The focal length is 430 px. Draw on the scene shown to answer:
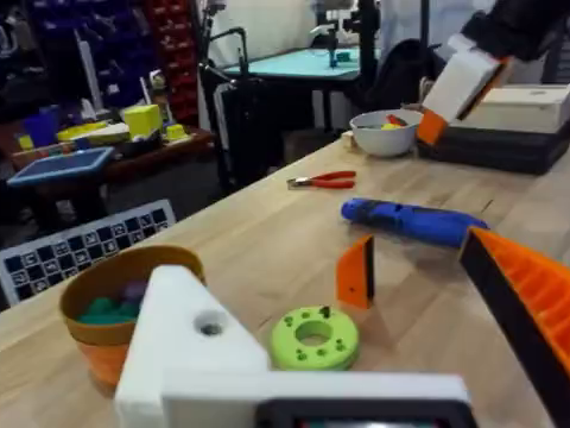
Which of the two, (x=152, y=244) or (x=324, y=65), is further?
(x=324, y=65)

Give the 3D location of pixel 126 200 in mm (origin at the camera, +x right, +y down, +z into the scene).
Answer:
(-1201, -103, 3219)

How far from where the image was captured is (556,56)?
1537mm

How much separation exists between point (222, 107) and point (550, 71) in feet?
6.162

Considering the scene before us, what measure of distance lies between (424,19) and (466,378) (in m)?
1.286

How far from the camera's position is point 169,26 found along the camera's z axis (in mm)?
3132

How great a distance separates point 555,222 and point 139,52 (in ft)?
10.000

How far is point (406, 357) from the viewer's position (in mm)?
421

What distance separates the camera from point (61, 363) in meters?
0.462

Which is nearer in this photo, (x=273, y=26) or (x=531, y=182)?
(x=531, y=182)

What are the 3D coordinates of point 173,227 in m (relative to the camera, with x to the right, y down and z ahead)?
(-0.193, 0.024, 0.740)

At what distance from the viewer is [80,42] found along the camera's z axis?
2684mm

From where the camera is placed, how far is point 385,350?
432 millimetres

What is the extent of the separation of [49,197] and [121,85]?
183.0 centimetres

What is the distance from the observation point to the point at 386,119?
965 mm

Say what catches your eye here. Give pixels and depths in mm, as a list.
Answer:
- white bowl (384, 131): 859 mm
- bare holder (286, 347): 422 mm

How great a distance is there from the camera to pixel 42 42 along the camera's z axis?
8.936ft

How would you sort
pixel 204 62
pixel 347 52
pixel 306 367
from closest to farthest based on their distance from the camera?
pixel 306 367
pixel 347 52
pixel 204 62
